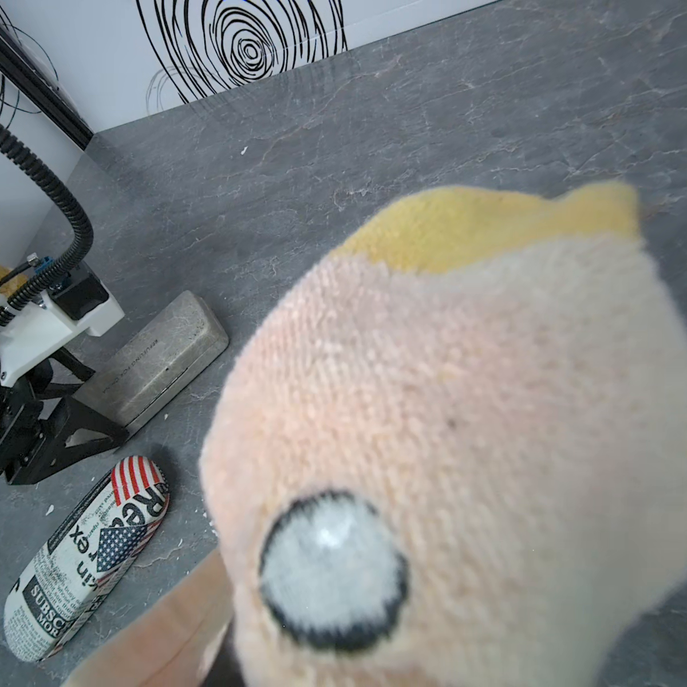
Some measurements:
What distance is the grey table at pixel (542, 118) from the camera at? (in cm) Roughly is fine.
~32 cm
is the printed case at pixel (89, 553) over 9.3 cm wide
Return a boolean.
false
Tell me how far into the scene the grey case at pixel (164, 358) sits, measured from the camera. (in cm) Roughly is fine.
~34 cm
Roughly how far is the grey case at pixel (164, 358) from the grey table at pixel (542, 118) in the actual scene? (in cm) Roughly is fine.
~37 cm
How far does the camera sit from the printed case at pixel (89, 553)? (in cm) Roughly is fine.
~29 cm
